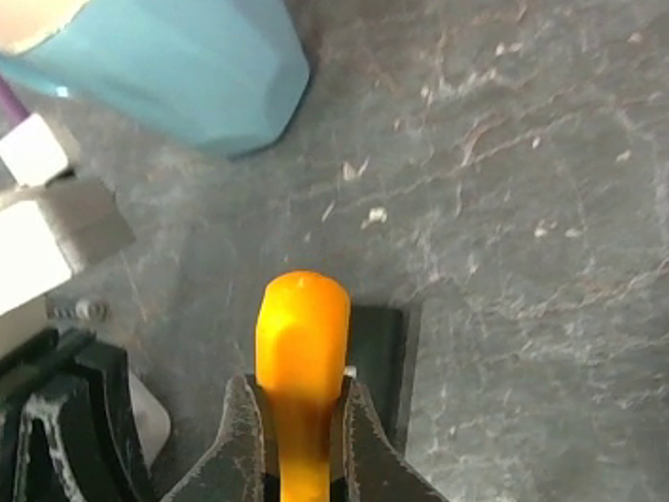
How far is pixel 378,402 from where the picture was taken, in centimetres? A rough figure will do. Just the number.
24
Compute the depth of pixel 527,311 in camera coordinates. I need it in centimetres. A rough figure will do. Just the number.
24
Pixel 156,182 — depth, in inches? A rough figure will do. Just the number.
14
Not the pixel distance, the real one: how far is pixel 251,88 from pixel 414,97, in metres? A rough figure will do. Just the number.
0.06
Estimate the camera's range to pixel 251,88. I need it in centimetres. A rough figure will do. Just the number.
29
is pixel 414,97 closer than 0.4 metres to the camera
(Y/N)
Y.
